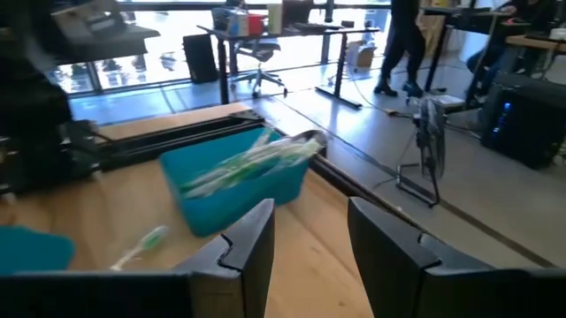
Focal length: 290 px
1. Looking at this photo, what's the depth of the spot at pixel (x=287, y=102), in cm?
312.9 cm
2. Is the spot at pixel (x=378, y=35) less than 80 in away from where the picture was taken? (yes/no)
no
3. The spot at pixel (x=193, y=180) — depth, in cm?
42.4 cm
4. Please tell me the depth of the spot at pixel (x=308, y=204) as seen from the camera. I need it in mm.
425 mm
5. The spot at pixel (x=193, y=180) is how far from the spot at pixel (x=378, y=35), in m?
4.751 m
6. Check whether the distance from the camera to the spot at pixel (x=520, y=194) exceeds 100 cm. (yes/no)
yes
